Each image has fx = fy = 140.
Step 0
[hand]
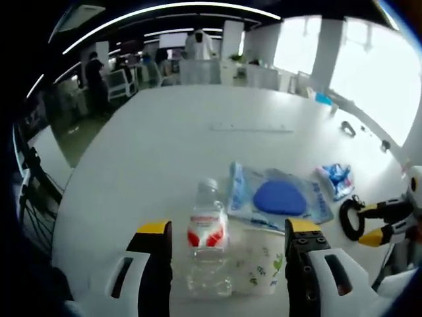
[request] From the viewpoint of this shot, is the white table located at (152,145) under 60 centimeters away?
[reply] Yep
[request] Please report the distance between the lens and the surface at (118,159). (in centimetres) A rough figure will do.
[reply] ~28 centimeters
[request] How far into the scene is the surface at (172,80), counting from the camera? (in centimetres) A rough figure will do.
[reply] ~189 centimeters
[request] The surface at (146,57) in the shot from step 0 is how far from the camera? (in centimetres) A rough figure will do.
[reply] ~213 centimeters
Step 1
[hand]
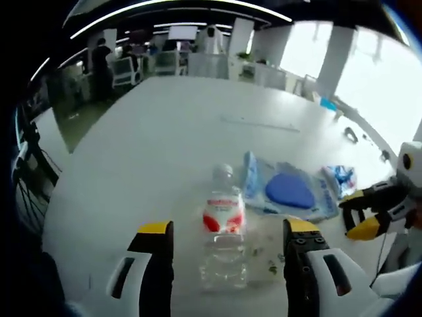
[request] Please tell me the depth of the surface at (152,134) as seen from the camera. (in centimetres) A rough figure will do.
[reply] ~30 centimeters
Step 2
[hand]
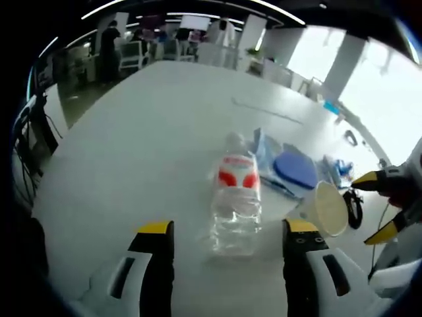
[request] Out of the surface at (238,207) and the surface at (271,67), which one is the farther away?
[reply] The surface at (271,67)
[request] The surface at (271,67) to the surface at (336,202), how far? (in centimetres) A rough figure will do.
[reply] ~156 centimeters
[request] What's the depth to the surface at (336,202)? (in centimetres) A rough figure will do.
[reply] ~13 centimeters
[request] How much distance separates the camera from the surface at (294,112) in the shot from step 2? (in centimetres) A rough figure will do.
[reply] ~52 centimeters
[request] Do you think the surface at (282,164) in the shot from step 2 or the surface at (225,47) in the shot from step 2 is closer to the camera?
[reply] The surface at (282,164) in the shot from step 2
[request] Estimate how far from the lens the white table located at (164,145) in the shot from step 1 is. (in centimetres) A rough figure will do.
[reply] ~29 centimeters
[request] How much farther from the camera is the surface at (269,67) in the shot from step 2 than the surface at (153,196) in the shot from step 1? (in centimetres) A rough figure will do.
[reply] 100 centimeters
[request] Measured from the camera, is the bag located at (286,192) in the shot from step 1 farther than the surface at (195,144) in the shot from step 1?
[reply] Nope
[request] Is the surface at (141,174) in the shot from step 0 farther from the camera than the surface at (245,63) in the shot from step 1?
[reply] Nope
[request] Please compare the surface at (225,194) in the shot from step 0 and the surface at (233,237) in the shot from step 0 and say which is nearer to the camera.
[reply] The surface at (233,237) in the shot from step 0
